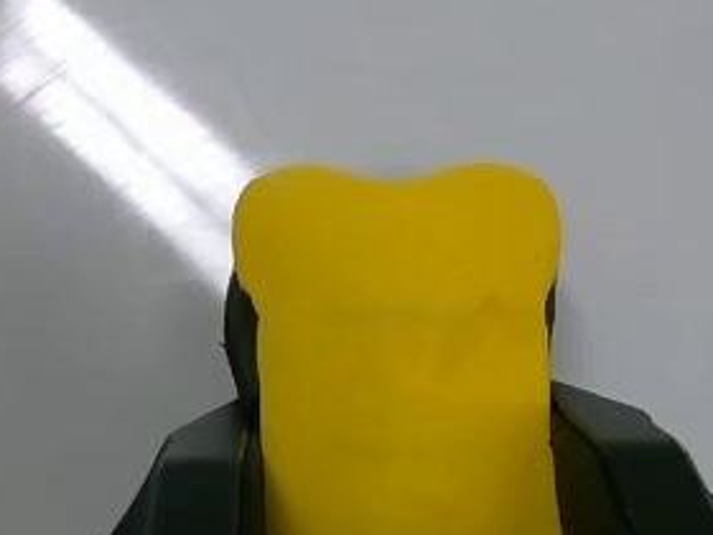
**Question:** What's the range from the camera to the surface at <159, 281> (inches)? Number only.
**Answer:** 4.8

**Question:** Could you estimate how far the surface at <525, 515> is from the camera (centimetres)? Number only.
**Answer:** 8.6

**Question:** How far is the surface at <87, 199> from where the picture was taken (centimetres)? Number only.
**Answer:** 12.5

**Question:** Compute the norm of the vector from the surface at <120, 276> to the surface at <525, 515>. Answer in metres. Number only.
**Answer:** 0.060

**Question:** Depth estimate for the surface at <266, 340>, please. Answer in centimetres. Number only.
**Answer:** 9.1

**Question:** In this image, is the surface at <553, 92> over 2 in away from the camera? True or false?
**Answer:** True

